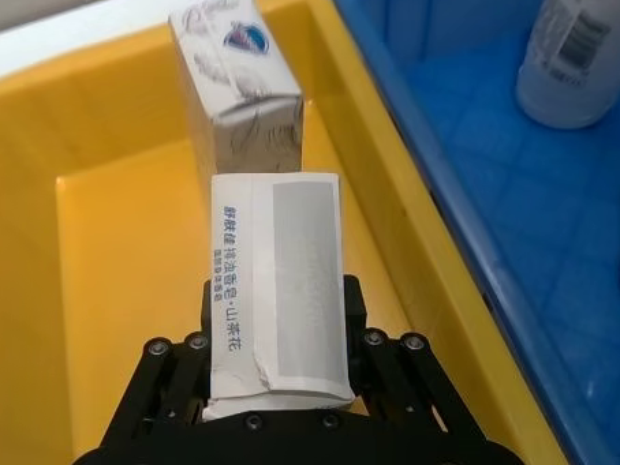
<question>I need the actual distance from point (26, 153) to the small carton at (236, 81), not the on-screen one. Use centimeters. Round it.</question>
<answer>14 centimeters</answer>
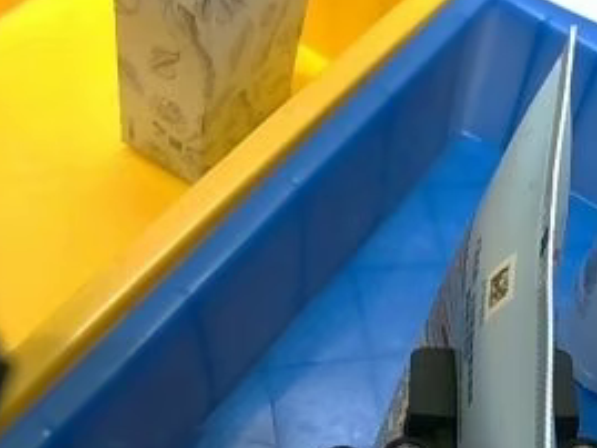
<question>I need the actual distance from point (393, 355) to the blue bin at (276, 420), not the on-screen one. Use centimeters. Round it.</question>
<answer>4 centimeters</answer>
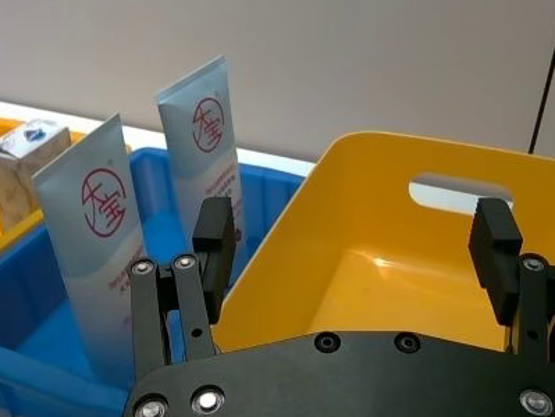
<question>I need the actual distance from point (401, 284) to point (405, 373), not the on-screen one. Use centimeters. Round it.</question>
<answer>35 centimeters</answer>
